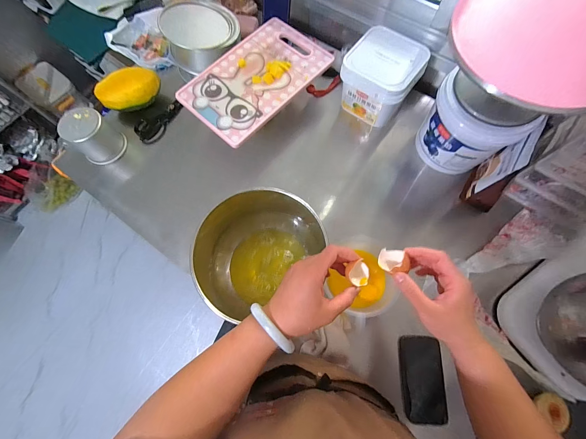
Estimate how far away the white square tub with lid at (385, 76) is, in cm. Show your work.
Opposite edges: (404, 36), (348, 113)
Actual size across the view ≈ 25.0 cm
Size in the image = √((404 − 348)² + (113 − 36)²) = 95 px
Focal length ≈ 270 px
Distance from the camera = focal length × actual size / size in the image = 270 × 25.0 / 95 = 71.1 cm
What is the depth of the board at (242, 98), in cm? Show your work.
Opposite edges: (203, 123), (305, 36)
Actual size across the view ≈ 34.3 cm
Size in the image = √((305 − 203)² + (123 − 36)²) = 134 px
Distance from the camera = focal length × actual size / size in the image = 270 × 34.3 / 134 = 69.1 cm
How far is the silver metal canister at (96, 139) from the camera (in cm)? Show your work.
Opposite edges: (64, 112), (118, 159)
Actual size across the view ≈ 18.4 cm
Size in the image = √((118 − 64)² + (159 − 112)²) = 72 px
Distance from the camera = focal length × actual size / size in the image = 270 × 18.4 / 72 = 69.0 cm
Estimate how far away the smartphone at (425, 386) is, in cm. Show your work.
Opposite edges: (418, 335), (426, 425)
Actual size across the view ≈ 18.3 cm
Size in the image = √((426 − 418)² + (425 − 335)²) = 90 px
Distance from the camera = focal length × actual size / size in the image = 270 × 18.3 / 90 = 54.9 cm
